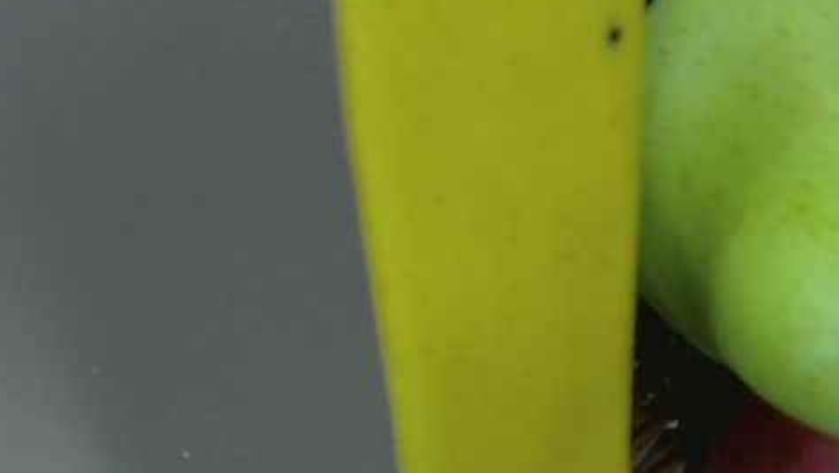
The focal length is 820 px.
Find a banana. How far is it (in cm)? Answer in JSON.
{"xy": [487, 15], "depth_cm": 9.1}
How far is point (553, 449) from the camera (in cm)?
11.0
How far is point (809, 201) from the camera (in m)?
0.098
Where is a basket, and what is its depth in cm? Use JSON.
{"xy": [684, 392], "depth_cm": 18.7}
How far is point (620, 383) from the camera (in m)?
0.112
